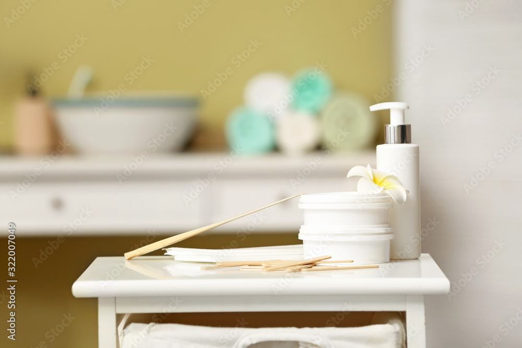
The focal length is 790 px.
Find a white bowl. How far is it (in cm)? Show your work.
Pixel: (126, 123)
Edge pixels: (57, 123), (194, 123)
Apparent size = 194 - 57 = 137 px
Actual size ≈ 24.0 cm
Distance = focal length * actual size / apparent size = 790 * 24.0 / 137 = 138.4 cm
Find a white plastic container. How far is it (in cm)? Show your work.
Pixel: (345, 208)
Edge pixels: (299, 207), (391, 206)
Apparent size = sqrt((391 - 299)^2 + (207 - 206)^2) = 92 px
Actual size ≈ 10.7 cm
Distance = focal length * actual size / apparent size = 790 * 10.7 / 92 = 91.9 cm
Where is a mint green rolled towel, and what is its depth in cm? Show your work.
Pixel: (347, 122)
Edge pixels: (345, 92), (350, 150)
Apparent size = sqrt((350 - 345)^2 + (150 - 92)^2) = 58 px
Actual size ≈ 10.6 cm
Distance = focal length * actual size / apparent size = 790 * 10.6 / 58 = 144.4 cm
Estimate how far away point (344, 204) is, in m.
0.91
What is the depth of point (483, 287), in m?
1.19
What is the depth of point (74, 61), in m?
1.60
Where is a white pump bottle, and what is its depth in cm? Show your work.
Pixel: (407, 172)
Edge pixels: (393, 102), (408, 259)
Apparent size = sqrt((408 - 393)^2 + (259 - 102)^2) = 158 px
Actual size ≈ 19.6 cm
Distance = focal length * actual size / apparent size = 790 * 19.6 / 158 = 98.0 cm
